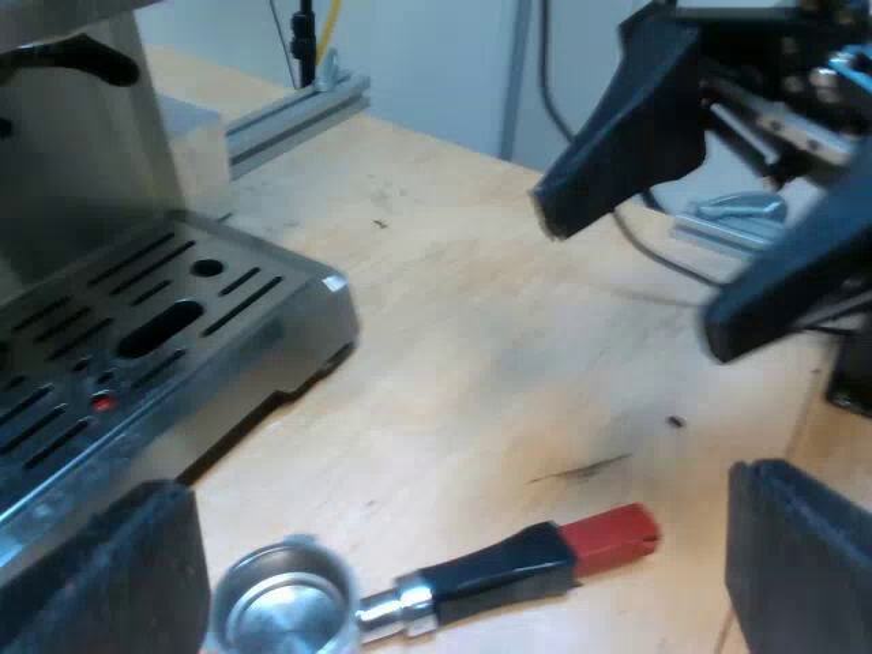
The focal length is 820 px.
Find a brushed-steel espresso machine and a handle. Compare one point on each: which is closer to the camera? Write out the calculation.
Brushed-steel espresso machine: at (158, 326), depth ≈ 43.4 cm
Handle: at (527, 566), depth ≈ 36.3 cm
Compare the depths: 36.3 < 43.4
Closer to the camera: handle
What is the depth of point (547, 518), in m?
0.42
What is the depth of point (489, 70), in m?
1.31
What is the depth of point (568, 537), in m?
0.38
